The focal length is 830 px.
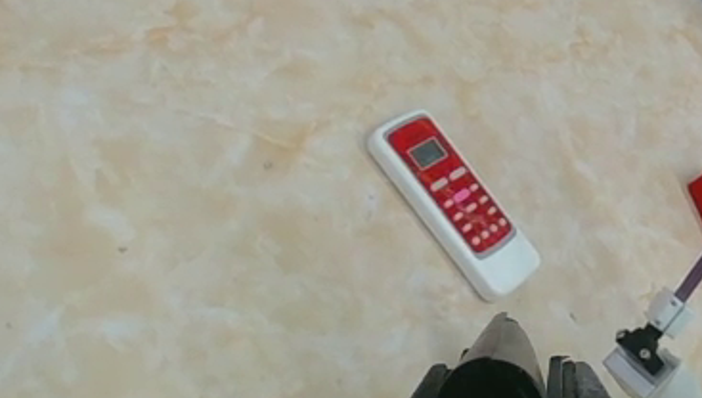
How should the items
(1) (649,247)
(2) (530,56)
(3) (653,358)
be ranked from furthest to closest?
(2) (530,56) > (1) (649,247) > (3) (653,358)

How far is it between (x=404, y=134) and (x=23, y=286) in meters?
0.238

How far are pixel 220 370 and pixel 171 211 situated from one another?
90mm

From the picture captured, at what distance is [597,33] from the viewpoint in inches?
28.51

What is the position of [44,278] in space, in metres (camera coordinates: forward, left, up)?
(0.419, 0.140, -0.039)

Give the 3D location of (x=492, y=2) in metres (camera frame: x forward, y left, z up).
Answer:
(0.679, -0.117, 0.159)

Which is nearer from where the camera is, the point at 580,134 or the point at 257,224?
the point at 257,224

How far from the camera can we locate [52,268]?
0.422m

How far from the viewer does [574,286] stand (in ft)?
1.839

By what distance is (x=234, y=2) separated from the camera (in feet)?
1.829

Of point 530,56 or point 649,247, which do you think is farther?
point 530,56

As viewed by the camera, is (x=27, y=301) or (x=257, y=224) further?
(x=257, y=224)

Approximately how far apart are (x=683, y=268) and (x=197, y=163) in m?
0.377

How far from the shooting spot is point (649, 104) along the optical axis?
27.91 inches

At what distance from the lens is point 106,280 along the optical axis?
430mm

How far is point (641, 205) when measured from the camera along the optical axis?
2.084 ft

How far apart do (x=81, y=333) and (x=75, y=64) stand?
15.5 cm

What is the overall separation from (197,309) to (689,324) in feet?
1.203

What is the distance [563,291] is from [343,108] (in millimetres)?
192

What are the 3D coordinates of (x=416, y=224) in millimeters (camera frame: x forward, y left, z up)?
(528, -43, -17)

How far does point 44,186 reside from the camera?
1.451 feet

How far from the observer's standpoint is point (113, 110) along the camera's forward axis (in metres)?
0.481

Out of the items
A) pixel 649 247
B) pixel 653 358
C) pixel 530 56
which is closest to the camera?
pixel 653 358
